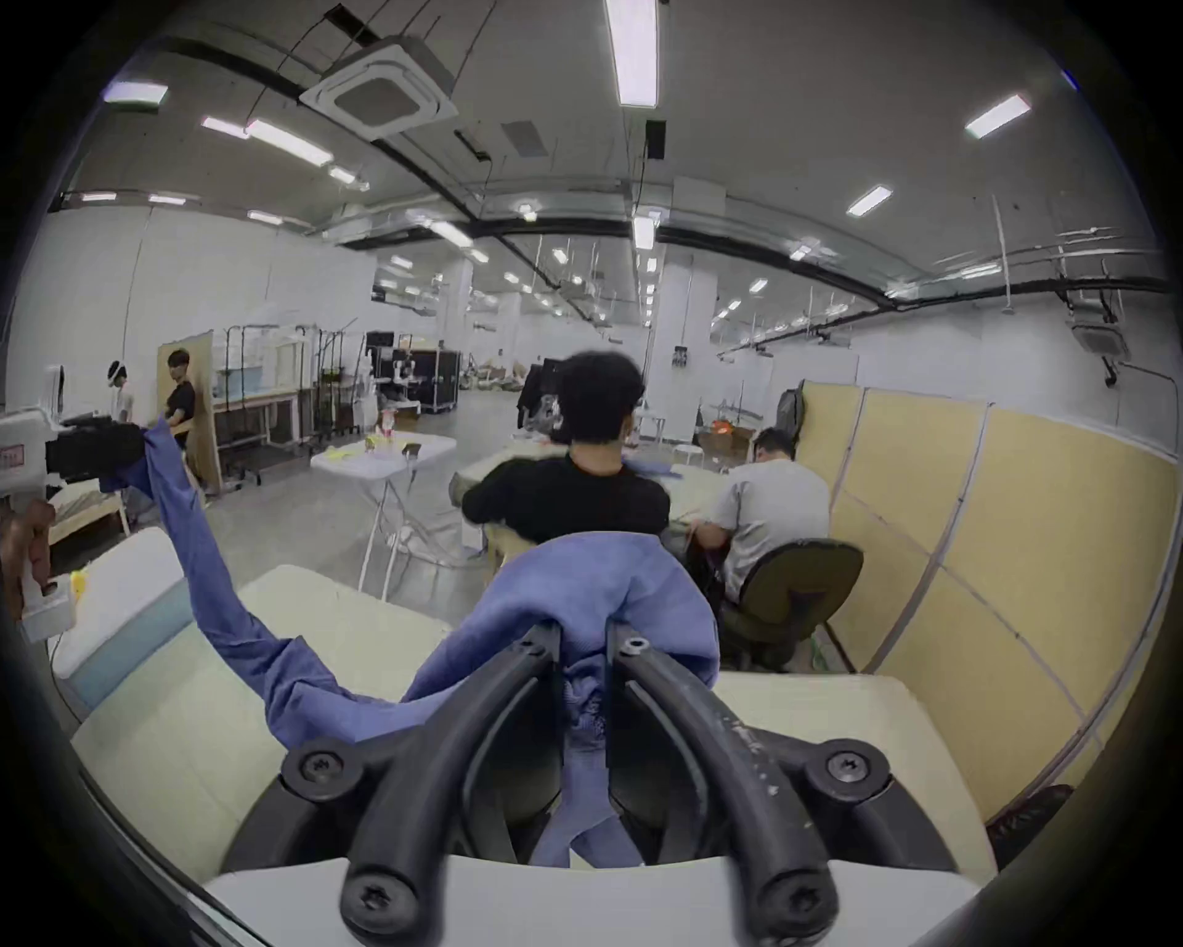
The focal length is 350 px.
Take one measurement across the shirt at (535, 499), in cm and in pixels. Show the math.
Real size ~ 54.6 cm
Opposite edges: (461, 505), (665, 491)
Apparent size = sqrt((665 - 461)**2 + (505 - 491)**2) = 204 px
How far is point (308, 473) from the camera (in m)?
2.70
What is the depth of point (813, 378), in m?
2.56
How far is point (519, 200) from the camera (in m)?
4.85
